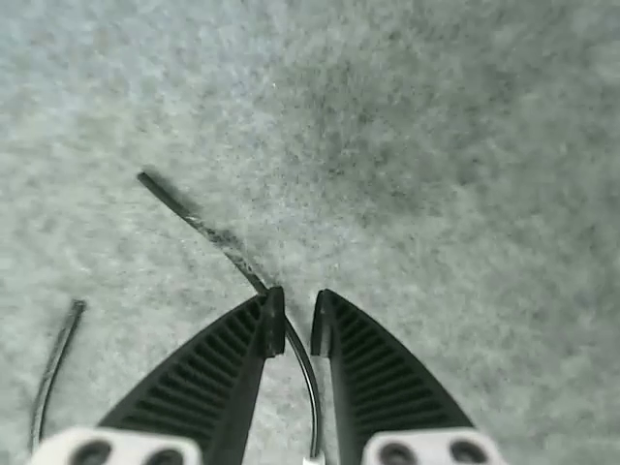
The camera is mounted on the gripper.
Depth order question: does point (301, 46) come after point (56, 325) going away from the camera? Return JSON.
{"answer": false}
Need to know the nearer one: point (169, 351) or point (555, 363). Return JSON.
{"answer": "point (555, 363)"}
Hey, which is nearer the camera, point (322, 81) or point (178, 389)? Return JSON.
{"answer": "point (178, 389)"}
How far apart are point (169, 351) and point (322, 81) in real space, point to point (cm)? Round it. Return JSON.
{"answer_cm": 12}
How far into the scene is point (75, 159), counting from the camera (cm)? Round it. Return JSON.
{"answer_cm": 17}
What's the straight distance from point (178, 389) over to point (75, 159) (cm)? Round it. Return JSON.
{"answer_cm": 11}
